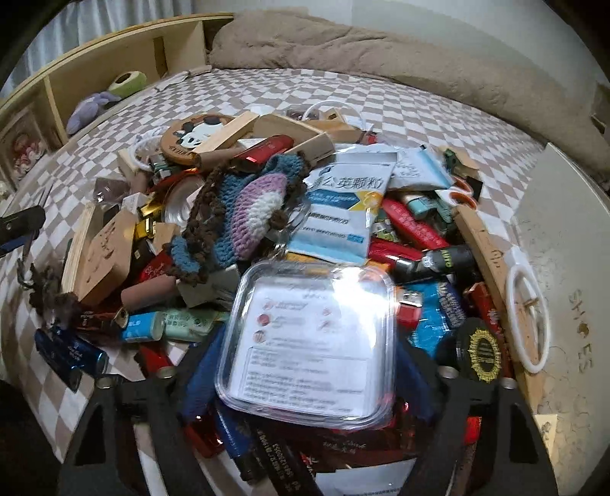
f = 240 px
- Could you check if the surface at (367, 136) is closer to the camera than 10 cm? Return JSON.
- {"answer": false}
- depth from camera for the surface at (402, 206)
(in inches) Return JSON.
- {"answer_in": 6.6}
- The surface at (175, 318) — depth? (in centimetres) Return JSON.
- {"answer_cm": 13.4}
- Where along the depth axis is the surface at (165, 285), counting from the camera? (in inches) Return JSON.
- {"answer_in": 5.1}
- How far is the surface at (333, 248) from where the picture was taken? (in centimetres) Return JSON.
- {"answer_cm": 13.6}
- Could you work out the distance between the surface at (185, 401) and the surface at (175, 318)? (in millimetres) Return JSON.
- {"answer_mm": 85}
